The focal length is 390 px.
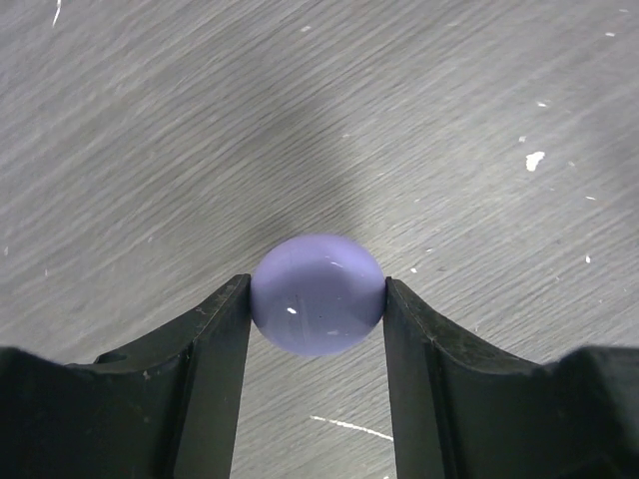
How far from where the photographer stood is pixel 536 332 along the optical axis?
215 millimetres

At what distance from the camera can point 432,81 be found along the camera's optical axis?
18.9cm

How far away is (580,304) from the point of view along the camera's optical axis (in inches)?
8.38

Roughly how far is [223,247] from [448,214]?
0.117 metres

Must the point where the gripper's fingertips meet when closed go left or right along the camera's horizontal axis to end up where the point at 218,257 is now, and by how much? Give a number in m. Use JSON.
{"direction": "left", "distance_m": 0.050}

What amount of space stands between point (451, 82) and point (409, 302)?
127 mm

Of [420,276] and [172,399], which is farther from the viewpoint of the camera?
[420,276]

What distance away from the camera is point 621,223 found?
0.672 feet

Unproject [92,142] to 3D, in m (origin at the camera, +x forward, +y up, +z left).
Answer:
(0.190, 0.049, 0.111)

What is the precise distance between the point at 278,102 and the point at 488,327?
0.534 ft

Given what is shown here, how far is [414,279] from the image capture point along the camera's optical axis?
207 millimetres

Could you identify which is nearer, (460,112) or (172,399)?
(172,399)

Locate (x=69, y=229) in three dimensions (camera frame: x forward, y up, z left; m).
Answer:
(0.198, 0.006, 0.127)

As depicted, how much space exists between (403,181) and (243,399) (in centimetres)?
14.8

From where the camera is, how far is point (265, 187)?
196 millimetres

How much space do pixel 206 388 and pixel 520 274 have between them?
0.589 feet

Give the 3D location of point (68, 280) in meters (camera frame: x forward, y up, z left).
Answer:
(0.203, -0.021, 0.131)

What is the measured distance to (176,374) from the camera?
71mm

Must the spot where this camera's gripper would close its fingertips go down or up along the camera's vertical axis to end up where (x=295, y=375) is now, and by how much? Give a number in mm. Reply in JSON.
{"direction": "down", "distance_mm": 57}

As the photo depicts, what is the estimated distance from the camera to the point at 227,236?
0.201m

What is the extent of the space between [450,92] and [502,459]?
6.85 inches

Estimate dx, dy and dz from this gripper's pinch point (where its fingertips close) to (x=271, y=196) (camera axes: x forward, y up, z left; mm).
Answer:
(48, 40, 22)

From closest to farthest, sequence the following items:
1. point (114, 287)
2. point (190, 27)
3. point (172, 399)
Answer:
point (172, 399), point (190, 27), point (114, 287)

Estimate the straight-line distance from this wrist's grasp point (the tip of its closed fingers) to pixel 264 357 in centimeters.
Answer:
8.4

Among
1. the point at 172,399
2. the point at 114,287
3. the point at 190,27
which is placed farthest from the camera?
the point at 114,287

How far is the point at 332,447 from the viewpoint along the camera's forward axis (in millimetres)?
225

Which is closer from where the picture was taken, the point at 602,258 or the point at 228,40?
the point at 228,40
